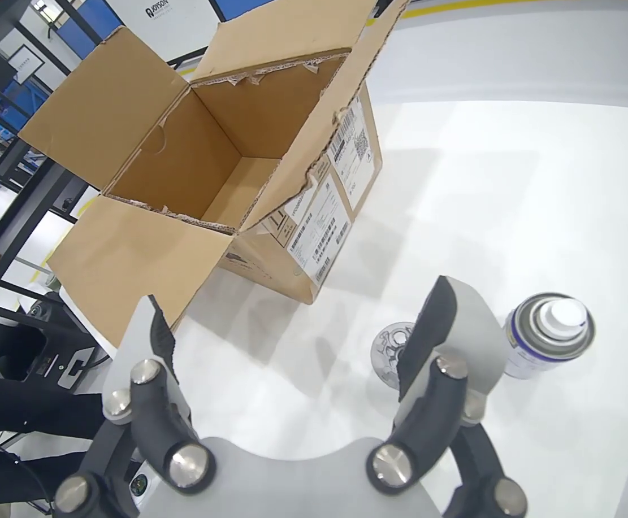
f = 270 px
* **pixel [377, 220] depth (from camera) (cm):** 37
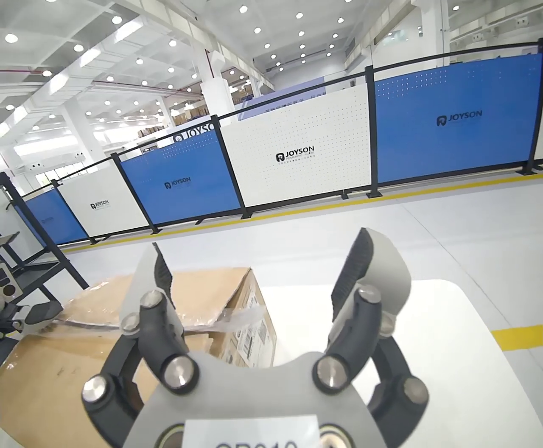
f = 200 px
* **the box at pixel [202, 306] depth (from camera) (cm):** 23
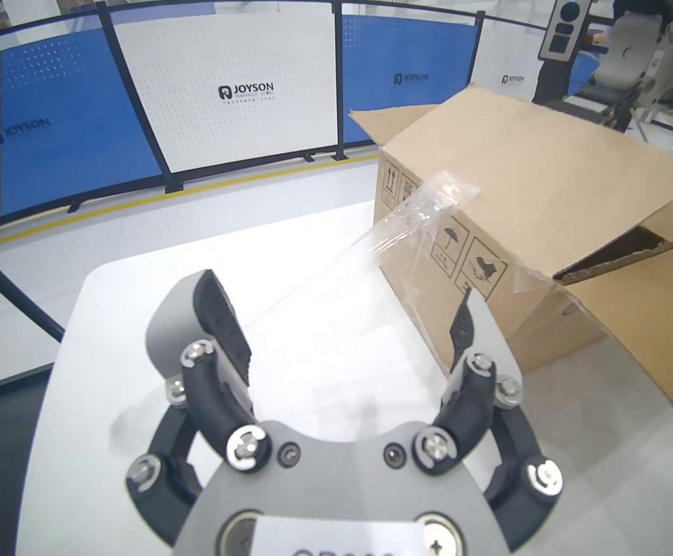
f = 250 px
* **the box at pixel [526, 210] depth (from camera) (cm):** 16
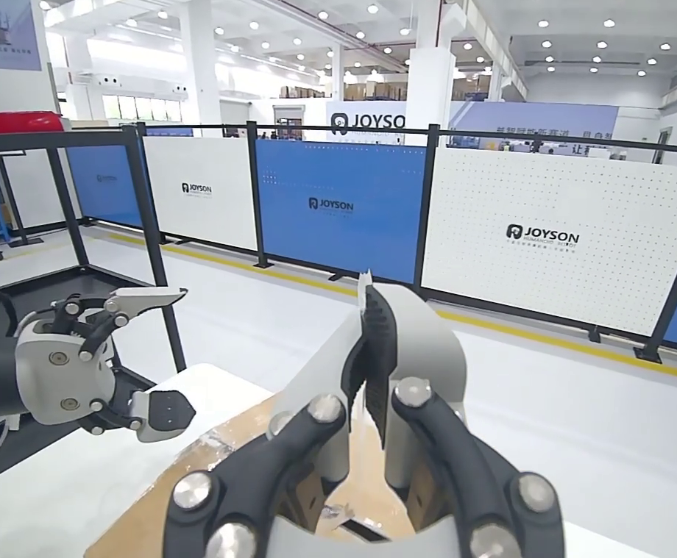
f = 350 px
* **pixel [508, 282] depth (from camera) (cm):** 221
